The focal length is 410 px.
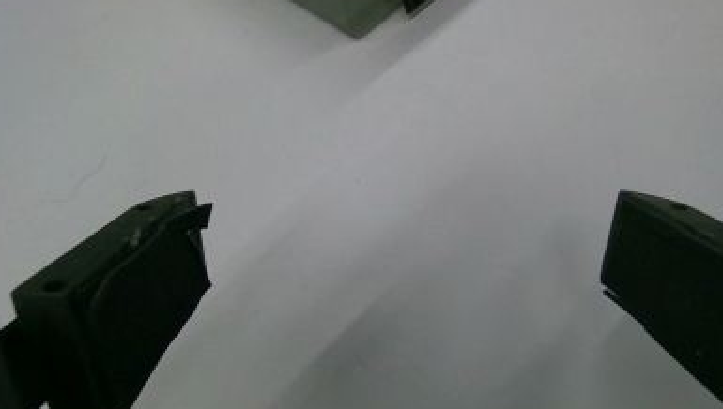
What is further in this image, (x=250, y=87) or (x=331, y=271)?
(x=250, y=87)

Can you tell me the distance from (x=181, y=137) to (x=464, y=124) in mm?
122

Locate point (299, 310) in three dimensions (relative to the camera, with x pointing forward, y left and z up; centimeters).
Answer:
(13.1, 2.0, -3.4)

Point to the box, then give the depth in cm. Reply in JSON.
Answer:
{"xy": [357, 0], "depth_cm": 16.9}

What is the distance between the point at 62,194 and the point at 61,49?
112 millimetres

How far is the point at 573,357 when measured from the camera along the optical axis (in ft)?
0.351

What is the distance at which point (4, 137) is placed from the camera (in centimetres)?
21.2

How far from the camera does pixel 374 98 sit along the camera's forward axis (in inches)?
6.57

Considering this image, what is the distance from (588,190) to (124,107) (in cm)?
20.6

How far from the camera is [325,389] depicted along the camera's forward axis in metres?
0.118

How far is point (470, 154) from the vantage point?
0.144 metres

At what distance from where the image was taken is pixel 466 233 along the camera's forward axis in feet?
0.428

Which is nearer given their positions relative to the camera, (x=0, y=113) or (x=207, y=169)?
(x=207, y=169)

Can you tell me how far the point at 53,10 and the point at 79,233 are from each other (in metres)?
0.187

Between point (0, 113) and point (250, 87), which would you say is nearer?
point (250, 87)

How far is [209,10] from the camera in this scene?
227 mm

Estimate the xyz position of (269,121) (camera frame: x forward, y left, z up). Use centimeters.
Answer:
(17.5, 3.9, 3.5)

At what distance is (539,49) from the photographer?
0.160 metres
